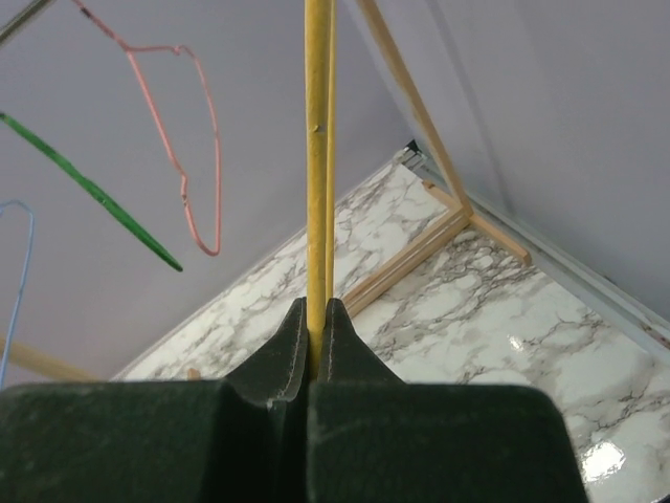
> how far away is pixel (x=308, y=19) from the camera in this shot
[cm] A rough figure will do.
About 10 cm
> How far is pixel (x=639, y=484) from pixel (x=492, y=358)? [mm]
About 190 mm
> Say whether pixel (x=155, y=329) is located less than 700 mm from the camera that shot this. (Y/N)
N
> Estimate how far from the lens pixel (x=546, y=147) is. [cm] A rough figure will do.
About 49 cm
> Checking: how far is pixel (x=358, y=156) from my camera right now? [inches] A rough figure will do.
About 36 in
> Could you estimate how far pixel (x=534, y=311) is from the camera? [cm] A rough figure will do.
About 55 cm
